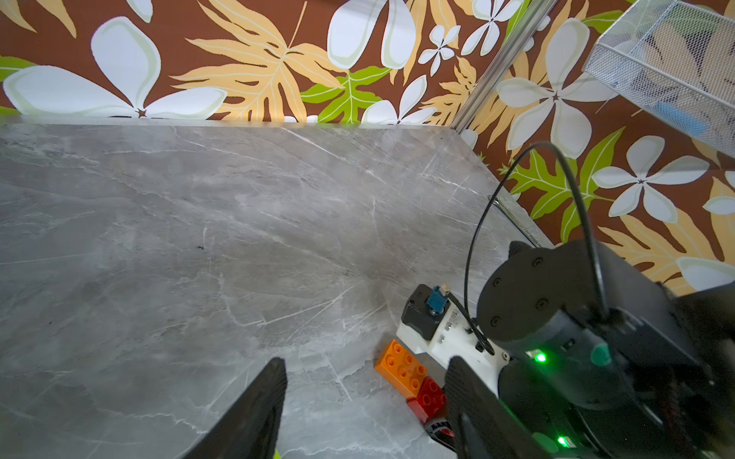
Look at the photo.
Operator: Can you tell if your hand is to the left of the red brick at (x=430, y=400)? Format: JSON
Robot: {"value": true}
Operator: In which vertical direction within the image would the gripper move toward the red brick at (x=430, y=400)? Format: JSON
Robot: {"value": "down"}
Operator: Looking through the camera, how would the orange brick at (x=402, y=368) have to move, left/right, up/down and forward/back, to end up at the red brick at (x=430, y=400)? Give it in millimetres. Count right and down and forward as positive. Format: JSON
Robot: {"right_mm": 28, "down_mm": 29, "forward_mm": -4}
